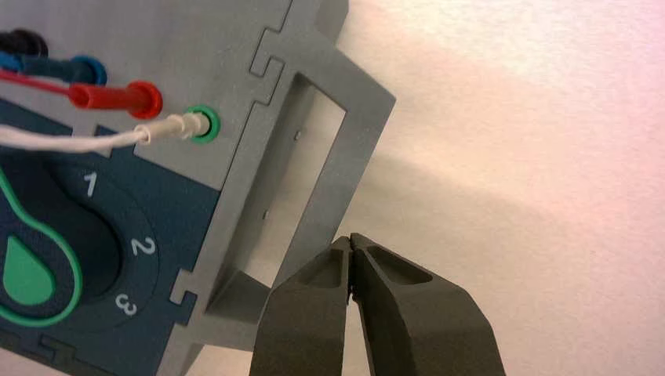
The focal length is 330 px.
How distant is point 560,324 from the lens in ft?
0.740

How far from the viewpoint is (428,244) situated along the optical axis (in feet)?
0.724

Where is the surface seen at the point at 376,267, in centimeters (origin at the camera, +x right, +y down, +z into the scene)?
(1.5, 2.3, 9.8)

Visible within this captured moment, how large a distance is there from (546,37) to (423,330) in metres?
0.202

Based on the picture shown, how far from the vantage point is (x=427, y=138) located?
208mm

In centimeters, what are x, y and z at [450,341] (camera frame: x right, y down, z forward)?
(2.6, 3.2, 7.0)

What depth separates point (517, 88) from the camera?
199mm

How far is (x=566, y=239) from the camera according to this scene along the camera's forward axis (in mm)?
214

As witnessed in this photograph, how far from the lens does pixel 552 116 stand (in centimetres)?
20.1

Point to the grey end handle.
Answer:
(346, 157)

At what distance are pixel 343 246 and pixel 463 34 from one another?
154 mm

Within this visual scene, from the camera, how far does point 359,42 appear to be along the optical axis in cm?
19.9

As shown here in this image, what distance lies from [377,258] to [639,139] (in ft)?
0.663

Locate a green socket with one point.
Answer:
(200,126)

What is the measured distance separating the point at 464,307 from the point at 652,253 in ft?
0.734

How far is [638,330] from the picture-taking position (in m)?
0.223
